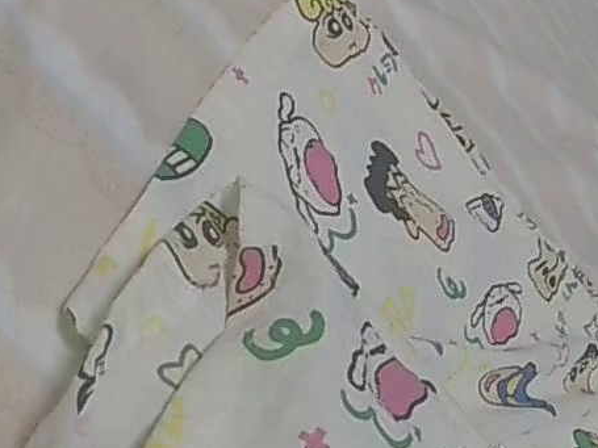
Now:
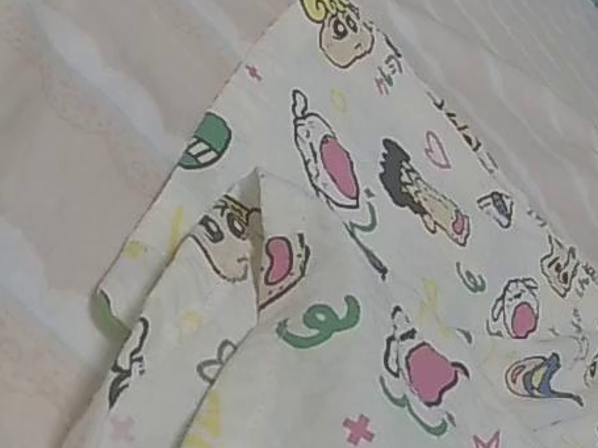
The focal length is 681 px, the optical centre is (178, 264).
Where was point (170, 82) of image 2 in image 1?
[152, 87]
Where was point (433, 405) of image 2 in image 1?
[400, 418]
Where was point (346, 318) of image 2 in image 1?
[311, 333]
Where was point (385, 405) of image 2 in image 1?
[346, 418]
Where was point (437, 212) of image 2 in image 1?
[421, 217]
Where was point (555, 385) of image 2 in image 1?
[531, 392]
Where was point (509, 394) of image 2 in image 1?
[479, 404]
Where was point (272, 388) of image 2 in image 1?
[234, 396]
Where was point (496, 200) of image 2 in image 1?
[485, 202]
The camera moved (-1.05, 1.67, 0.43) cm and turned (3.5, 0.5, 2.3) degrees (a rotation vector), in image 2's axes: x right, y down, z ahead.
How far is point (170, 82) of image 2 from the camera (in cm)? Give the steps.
Same point in image 1: (152, 87)
Lens distortion: small
Corrected for the turn = (152, 87) rotated by (-3.5, -0.5, -2.3) degrees = (140, 132)
Shift in y = 132 − 82 = 50 px
Pixels from centre = 132 − 264 = -132 px
Depth = (focal length × move down − pixels from centre × move ahead) / shift = (681 × 1.67 − (-132) × 0.43) / 50 = (1137.27 − (-56.76)) / 50 = 1194.03 / 50 = 23.9 cm
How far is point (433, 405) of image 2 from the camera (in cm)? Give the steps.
Same point in image 1: (400, 418)
Lens distortion: too large to triangulate
Estimated depth ≈ 19.0 cm
